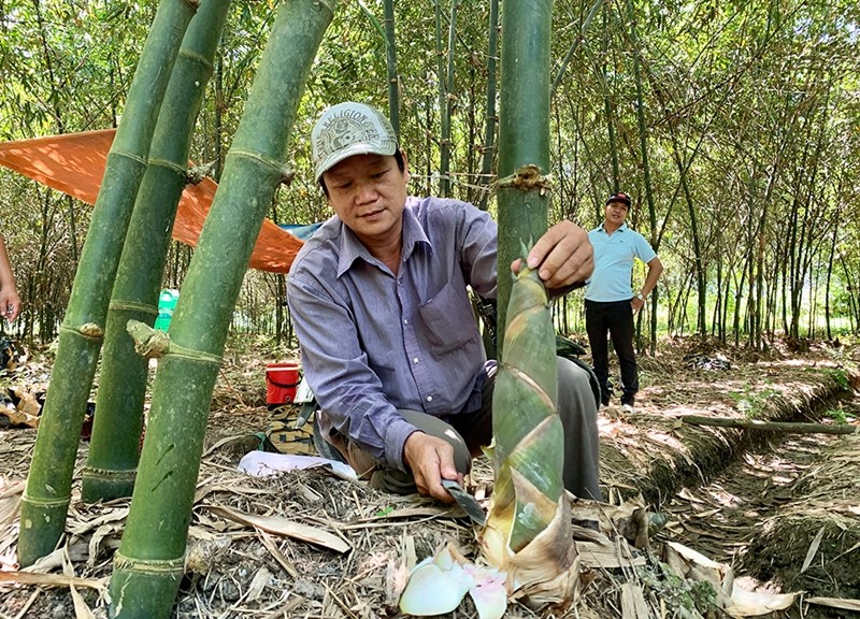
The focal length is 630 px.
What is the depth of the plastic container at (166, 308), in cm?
534.4
